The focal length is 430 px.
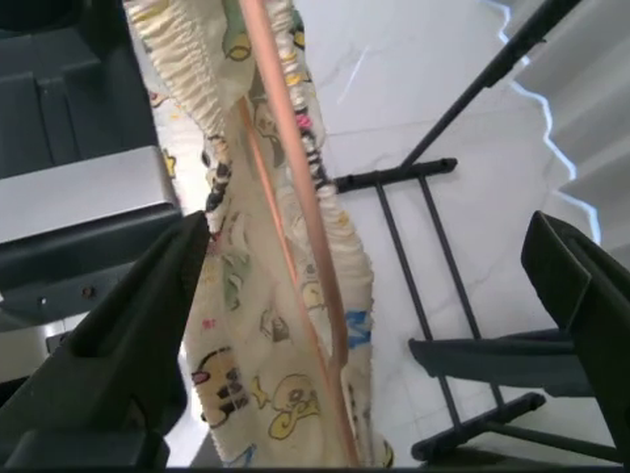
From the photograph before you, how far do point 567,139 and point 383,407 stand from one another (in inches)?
41.81

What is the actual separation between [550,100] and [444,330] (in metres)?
0.91

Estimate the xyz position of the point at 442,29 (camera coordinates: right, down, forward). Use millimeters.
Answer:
(446, -723, 1450)

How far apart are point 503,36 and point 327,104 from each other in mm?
760

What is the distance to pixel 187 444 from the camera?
30.6 centimetres

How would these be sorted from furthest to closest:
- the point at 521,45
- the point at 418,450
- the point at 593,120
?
the point at 593,120, the point at 418,450, the point at 521,45

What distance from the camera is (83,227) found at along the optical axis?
0.33 meters

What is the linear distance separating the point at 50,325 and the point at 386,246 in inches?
37.38

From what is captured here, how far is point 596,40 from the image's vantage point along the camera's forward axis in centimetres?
121.3

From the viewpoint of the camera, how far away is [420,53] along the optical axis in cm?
140.1

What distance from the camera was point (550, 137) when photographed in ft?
4.67

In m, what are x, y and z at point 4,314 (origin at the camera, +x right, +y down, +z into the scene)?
(-0.234, 0.059, 0.327)

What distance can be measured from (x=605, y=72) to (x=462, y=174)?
51.3 centimetres

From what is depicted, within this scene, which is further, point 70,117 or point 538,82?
point 538,82

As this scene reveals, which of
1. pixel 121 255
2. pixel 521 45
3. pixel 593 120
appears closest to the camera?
pixel 121 255

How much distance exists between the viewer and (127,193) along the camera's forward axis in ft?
1.09

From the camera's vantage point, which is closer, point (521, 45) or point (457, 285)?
point (521, 45)

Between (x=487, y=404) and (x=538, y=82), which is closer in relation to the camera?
(x=487, y=404)

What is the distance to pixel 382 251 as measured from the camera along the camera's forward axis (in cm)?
117.5

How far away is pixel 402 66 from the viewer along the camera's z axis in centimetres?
137.2

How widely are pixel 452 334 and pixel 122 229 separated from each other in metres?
1.01

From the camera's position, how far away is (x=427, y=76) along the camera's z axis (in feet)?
4.53

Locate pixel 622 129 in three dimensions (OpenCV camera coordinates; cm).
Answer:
(92.0, -32.0, 120.9)
